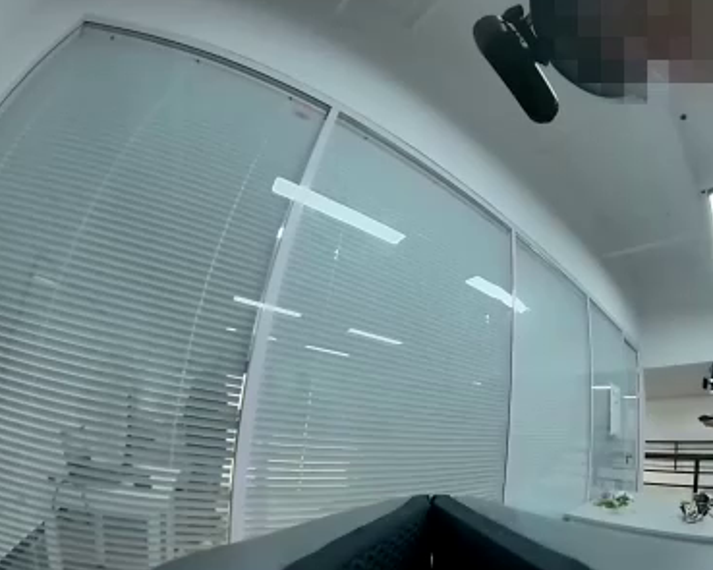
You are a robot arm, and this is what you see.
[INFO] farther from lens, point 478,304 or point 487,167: point 487,167
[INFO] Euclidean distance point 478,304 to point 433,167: 0.7m
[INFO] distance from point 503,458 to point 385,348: 0.9m
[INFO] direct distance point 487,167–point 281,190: 1.3m
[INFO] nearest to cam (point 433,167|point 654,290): point 433,167
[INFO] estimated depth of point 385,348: 1.0m
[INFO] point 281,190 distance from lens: 1.1m
